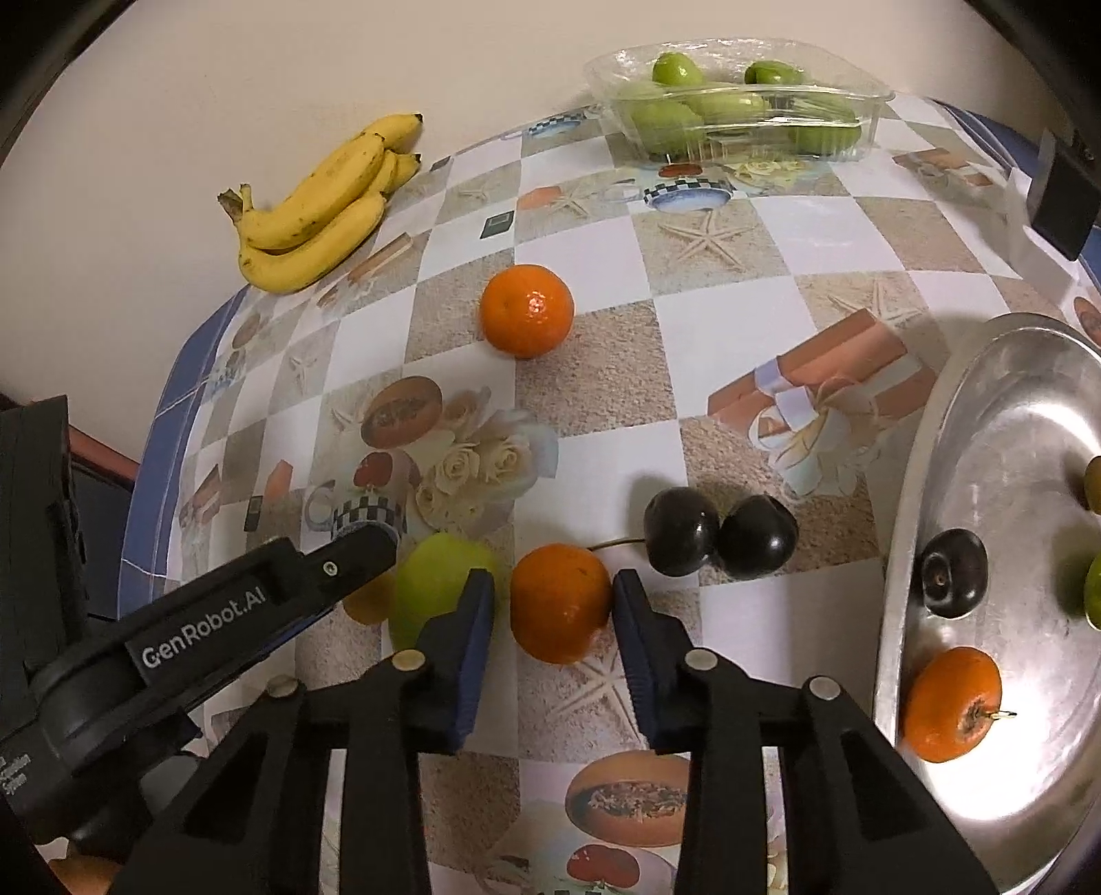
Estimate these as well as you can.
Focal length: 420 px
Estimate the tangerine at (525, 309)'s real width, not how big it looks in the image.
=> Approximately 39 mm
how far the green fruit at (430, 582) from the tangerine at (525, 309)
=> Approximately 108 mm
